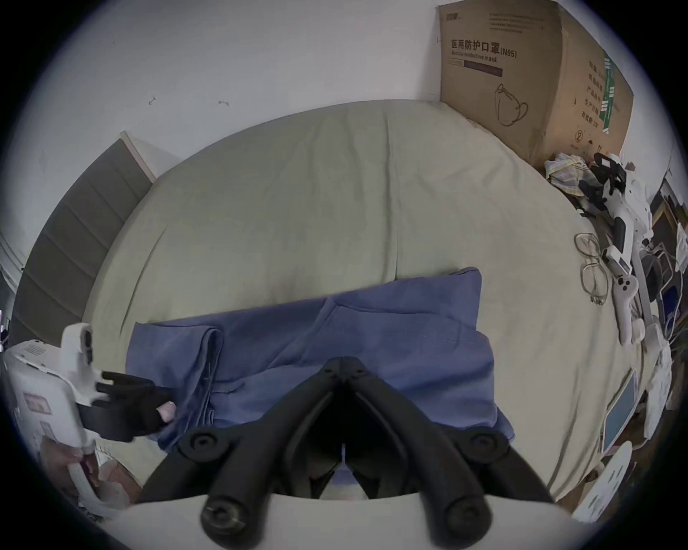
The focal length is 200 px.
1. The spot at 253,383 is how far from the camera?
6.2 in.
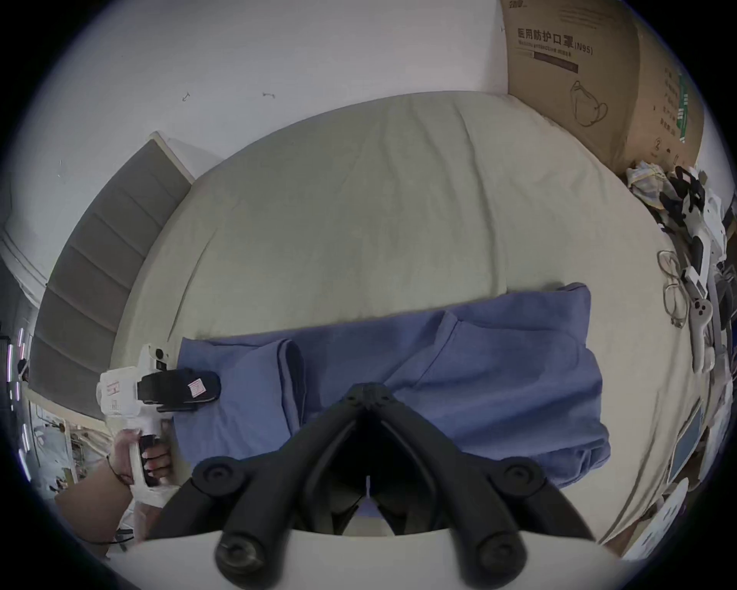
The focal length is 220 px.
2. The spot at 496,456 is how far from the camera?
4.5 in.
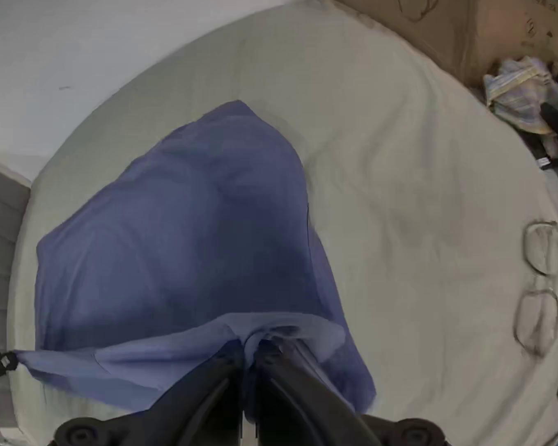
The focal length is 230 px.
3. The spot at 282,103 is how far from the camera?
12.1 in.
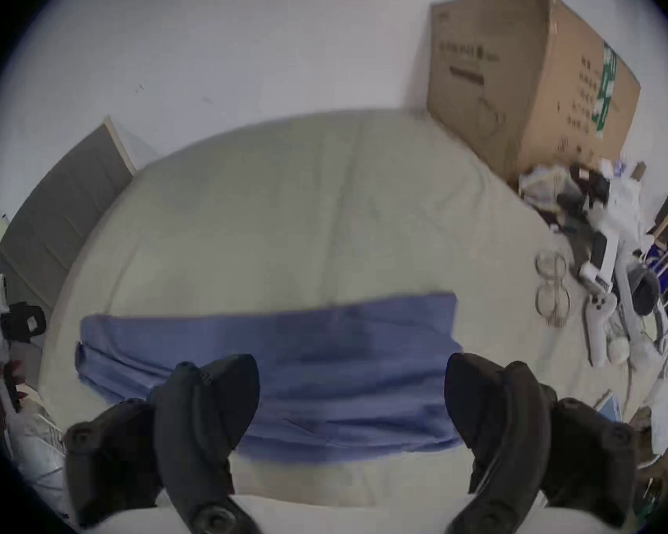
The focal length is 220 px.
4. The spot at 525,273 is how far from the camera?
10.4 in.
